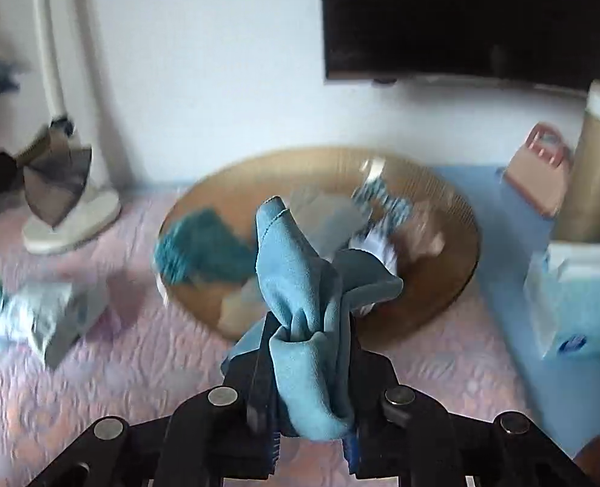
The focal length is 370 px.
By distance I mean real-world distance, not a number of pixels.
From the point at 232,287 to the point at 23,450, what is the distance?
232mm

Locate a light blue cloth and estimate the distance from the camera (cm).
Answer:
[300,283], 10.9 cm

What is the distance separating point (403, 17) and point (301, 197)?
0.213 meters

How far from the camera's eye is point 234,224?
38.1 centimetres

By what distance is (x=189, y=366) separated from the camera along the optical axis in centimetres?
28.0

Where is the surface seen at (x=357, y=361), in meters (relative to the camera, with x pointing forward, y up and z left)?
(0.094, -0.031, -0.015)

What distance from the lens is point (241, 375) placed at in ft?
0.288

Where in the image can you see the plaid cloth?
(57, 186)

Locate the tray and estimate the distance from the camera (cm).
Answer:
[458,222], 29.9 cm

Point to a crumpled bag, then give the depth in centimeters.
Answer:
[39,313], 26.0 centimeters

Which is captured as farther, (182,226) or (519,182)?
(519,182)

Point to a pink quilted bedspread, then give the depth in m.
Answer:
(57, 392), 0.253 m

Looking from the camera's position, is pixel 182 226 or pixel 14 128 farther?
pixel 14 128

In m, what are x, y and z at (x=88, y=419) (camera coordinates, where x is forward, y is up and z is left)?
(0.236, -0.140, 0.166)

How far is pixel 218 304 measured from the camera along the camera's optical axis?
0.278 meters

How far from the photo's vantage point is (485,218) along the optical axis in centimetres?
42.4

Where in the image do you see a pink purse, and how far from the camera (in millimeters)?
[540, 162], 404 millimeters

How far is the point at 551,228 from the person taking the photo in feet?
1.299

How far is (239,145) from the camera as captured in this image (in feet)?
1.680

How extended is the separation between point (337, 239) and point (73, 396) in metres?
0.267

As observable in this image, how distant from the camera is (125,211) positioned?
470 millimetres

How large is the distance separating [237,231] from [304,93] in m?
0.218

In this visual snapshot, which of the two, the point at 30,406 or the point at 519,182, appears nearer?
the point at 30,406
